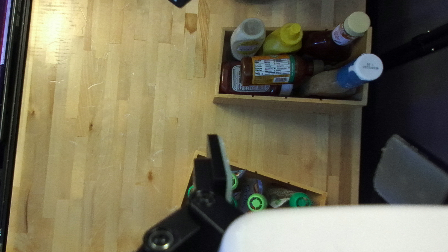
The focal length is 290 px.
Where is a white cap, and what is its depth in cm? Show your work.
Location: (367, 67)
Endpoints: (357, 58), (379, 76)
Apparent size = √((379 − 357)² + (76 − 58)²) = 28 px
True size ≈ 4.3 cm
Depth = focal length × true size / apparent size = 290 × 4.3 / 28 = 44.5 cm
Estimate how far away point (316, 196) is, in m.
0.53
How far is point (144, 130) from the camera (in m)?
0.64
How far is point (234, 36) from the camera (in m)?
0.53
